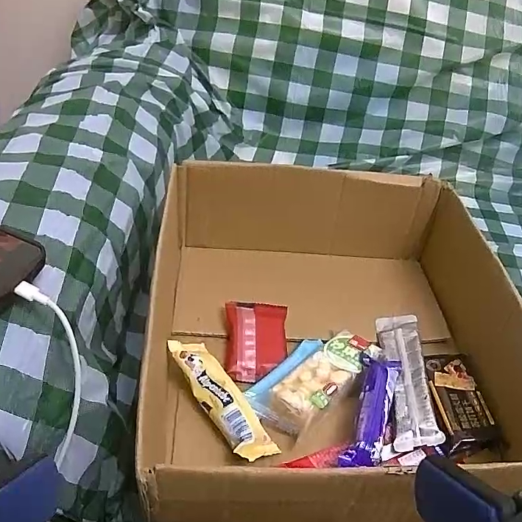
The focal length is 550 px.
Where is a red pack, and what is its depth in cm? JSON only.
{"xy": [254, 339], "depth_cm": 47.2}
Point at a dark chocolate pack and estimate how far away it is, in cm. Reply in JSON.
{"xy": [466, 409], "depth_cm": 41.4}
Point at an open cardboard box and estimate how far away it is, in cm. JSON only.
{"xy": [499, 284], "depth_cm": 42.4}
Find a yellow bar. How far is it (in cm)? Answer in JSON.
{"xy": [223, 400], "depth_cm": 40.2}
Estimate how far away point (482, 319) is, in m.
0.45
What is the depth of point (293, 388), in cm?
41.3
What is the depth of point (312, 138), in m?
0.79
